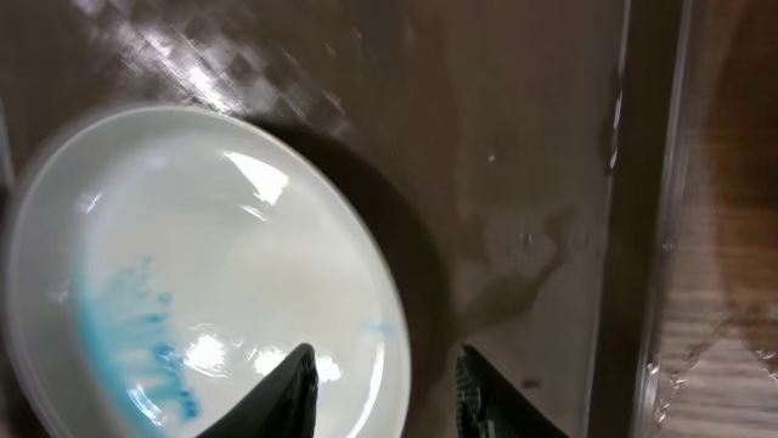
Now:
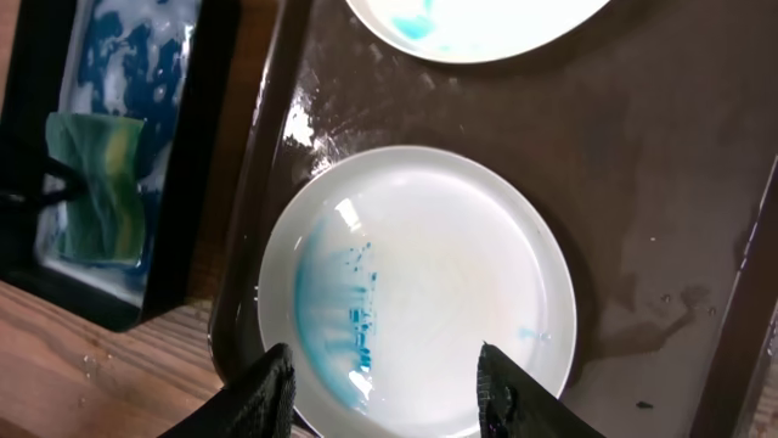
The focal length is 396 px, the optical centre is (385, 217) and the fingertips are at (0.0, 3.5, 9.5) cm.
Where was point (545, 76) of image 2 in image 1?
out of view
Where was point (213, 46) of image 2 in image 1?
out of view
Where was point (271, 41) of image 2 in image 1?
out of view
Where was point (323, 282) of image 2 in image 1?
[111, 321]
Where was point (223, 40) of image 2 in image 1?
out of view
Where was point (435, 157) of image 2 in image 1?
[191, 118]
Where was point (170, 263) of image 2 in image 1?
out of view
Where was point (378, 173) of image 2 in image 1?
[122, 155]
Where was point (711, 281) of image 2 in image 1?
[579, 199]
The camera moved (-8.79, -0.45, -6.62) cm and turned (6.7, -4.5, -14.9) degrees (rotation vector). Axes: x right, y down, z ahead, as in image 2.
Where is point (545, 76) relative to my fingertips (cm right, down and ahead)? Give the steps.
In image 1: out of view, so can't triangulate
Estimated depth ≈ 22.1 cm
Right of the camera = (x − centre x) × depth / focal length = (545 − 385) × 22.1 / 396 = 8.9 cm
Down from the camera = (y − centre y) × depth / focal length = (76 − 217) × 22.1 / 396 = -7.9 cm
From the fingertips = (right, down, depth) − fingertips = (8.9, -7.9, 22.1) − (0.0, 3.5, 9.5) = (8.9, -11.4, 12.6) cm
Between the fingers? no
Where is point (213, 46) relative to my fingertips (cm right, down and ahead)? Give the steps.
In image 1: out of view, so can't triangulate
Estimated depth ≈ 26.7 cm
Right of the camera = (x − centre x) × depth / focal length = (213 − 385) × 26.7 / 396 = -11.6 cm
Down from the camera = (y − centre y) × depth / focal length = (46 − 217) × 26.7 / 396 = -11.5 cm
From the fingertips = (right, down, depth) − fingertips = (-11.6, -11.5, 26.7) − (0.0, 3.5, 9.5) = (-11.6, -15.0, 17.2) cm
Between the fingers? no
